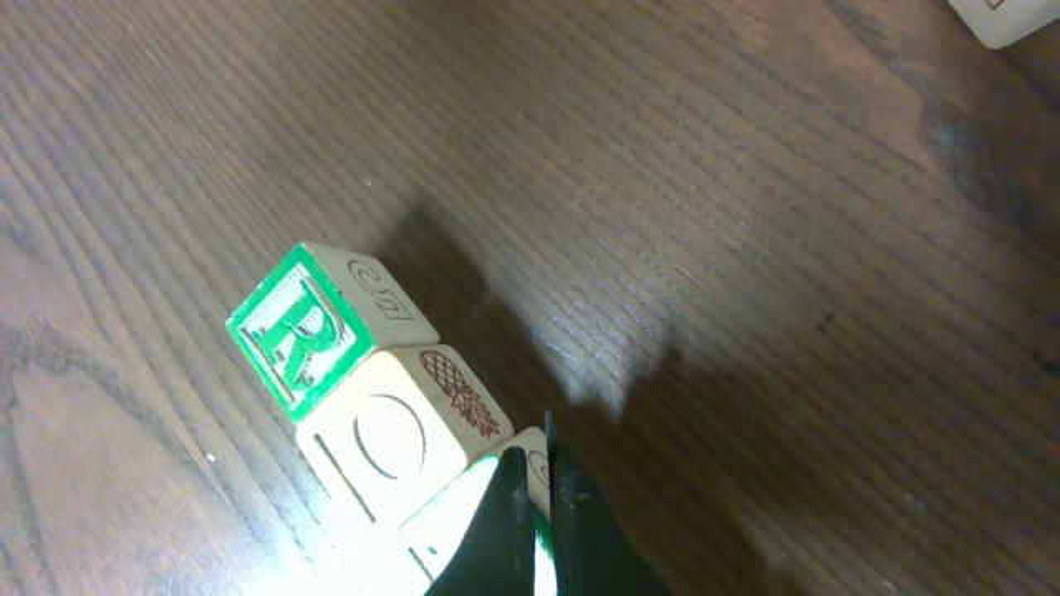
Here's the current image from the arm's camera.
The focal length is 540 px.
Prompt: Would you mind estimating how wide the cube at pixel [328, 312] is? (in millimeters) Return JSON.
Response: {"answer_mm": 38}

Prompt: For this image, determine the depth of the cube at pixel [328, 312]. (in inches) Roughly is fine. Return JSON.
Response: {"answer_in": 4}

